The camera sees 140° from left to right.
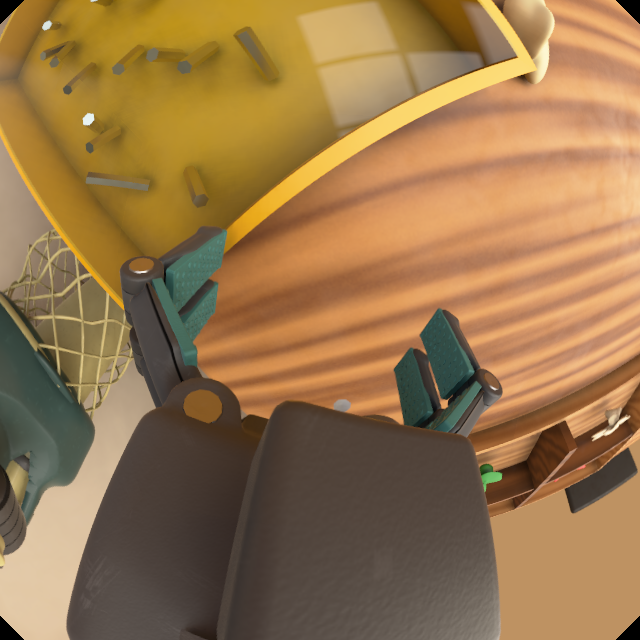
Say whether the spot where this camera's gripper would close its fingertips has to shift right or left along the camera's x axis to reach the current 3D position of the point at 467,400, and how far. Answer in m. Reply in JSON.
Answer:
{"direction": "right", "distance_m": 0.050}

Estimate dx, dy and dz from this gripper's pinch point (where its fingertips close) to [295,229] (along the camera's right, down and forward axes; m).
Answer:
(-0.019, -0.061, 0.049)

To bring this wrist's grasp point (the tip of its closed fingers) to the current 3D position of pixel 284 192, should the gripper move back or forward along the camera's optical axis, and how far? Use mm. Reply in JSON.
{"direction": "back", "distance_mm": 22}

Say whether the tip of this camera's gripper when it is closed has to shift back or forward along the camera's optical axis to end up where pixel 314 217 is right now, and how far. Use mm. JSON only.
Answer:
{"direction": "forward", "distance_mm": 42}

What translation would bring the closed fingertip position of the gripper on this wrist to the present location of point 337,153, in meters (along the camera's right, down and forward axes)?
(0.007, -0.069, -0.035)

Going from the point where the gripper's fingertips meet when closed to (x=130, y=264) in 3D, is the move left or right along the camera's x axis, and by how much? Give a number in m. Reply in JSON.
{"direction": "left", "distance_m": 0.063}

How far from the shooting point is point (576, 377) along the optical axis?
0.258 metres

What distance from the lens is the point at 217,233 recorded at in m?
0.107

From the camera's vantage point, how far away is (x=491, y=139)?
0.412 ft

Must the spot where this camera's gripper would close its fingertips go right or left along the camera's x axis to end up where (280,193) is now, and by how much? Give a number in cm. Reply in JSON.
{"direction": "left", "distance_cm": 2.0}

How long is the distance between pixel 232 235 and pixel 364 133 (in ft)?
0.273

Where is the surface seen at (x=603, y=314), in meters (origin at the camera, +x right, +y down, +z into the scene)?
(0.357, -0.007, 0.191)

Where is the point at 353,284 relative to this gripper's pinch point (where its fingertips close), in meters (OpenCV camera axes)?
(0.026, -0.023, 0.073)

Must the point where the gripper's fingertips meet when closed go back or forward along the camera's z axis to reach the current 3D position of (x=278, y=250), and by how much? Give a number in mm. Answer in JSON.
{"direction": "forward", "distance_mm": 60}

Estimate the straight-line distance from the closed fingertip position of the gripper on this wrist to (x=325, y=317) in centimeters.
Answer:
9.5

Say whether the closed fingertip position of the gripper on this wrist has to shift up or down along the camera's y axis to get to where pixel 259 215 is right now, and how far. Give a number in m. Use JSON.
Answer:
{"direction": "up", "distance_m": 0.046}

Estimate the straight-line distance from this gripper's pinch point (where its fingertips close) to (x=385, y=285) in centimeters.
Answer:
9.0

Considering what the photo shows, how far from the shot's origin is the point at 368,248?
7.44 inches
